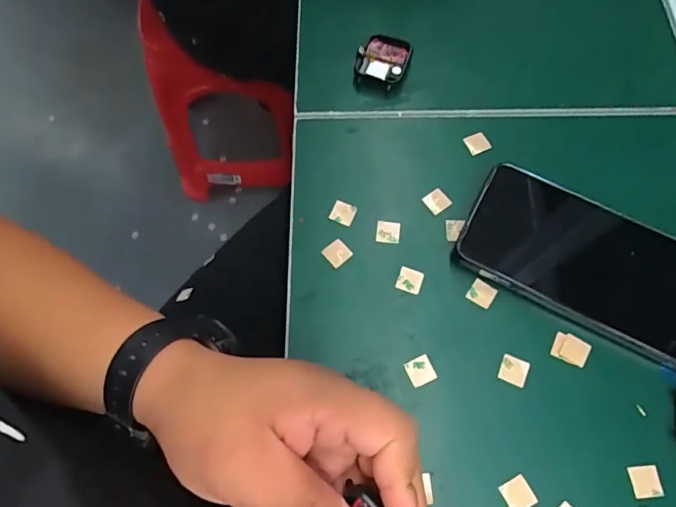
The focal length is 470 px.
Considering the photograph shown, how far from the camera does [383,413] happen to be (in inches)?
7.86

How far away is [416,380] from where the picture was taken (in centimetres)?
27.6

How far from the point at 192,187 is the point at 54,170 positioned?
0.761 m

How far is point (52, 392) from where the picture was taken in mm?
261

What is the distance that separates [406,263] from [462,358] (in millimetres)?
68

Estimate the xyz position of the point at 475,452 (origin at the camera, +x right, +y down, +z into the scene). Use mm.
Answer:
(77, 111, 260)

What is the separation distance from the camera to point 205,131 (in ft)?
4.026

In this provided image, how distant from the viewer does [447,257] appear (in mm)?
303

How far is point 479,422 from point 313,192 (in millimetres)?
178

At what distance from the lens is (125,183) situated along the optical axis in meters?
1.407

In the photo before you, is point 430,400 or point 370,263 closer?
point 430,400

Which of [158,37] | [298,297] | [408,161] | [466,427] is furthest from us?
[158,37]

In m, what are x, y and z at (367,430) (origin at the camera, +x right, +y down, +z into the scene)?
(0.012, 0.074, 0.196)

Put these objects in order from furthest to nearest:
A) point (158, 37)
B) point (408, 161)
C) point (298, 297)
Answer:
point (158, 37)
point (408, 161)
point (298, 297)

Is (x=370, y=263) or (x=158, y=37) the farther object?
(x=158, y=37)

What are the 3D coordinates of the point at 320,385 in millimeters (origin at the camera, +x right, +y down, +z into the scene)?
(-8, 59, 208)

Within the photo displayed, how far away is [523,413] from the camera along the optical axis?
26.7cm

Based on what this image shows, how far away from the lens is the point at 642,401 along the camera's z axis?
26.6 cm

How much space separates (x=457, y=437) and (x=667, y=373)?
128 mm

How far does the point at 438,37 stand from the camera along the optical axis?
36.7cm

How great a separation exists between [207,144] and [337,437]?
3.921ft

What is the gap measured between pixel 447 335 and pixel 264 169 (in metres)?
0.800
